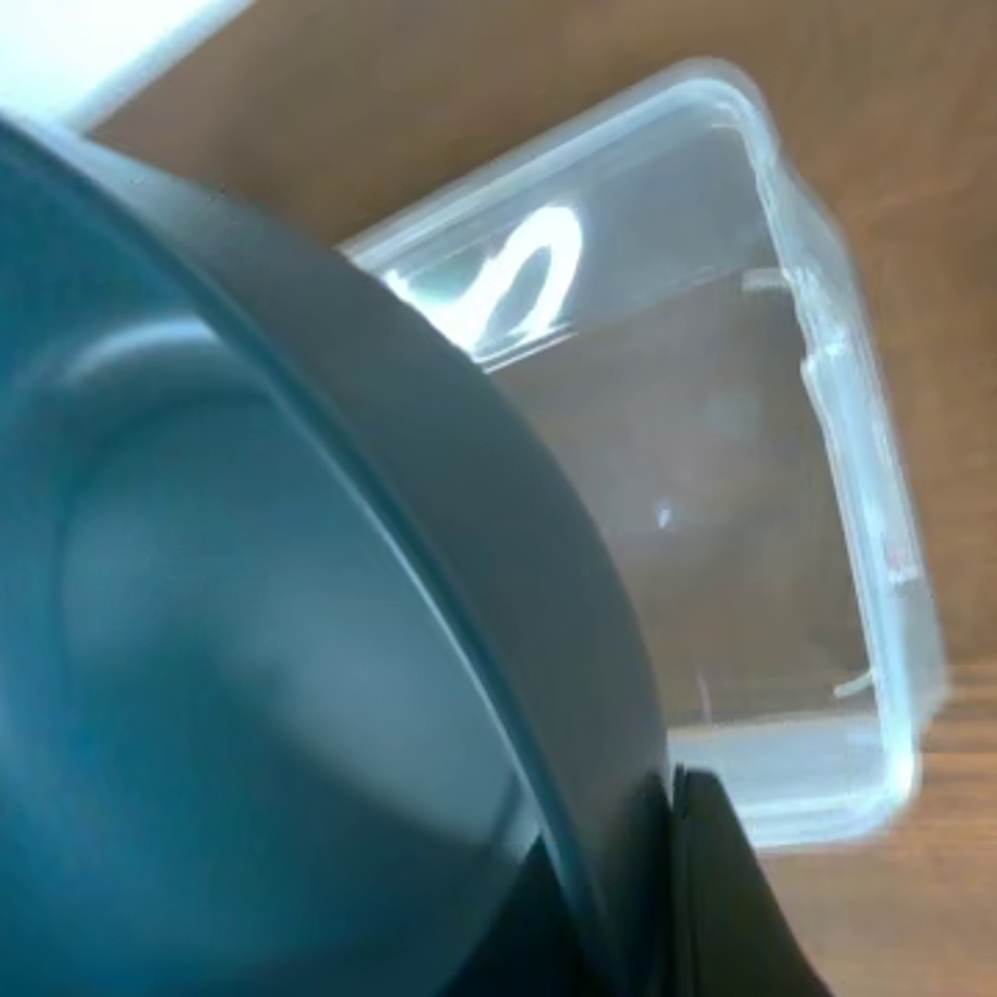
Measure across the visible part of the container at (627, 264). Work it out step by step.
True size ~ 19.4 cm
Opposite edges: (534, 143), (908, 797)
Size in the image = sqrt((908 - 534)**2 + (797 - 143)**2) = 753 px
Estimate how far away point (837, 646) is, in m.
0.300
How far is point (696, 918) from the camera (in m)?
0.065
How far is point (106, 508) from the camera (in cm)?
14.8
